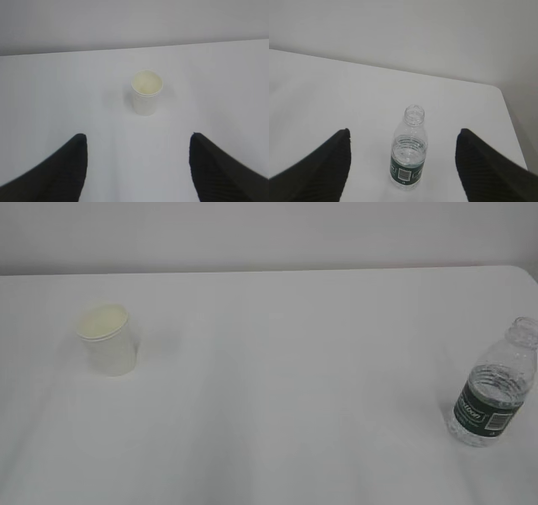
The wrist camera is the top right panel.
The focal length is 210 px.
the capless bottle at <408, 153> depth estimate (cm)	32.1
gripper opening for the capless bottle at <408, 153> (cm)	5.7
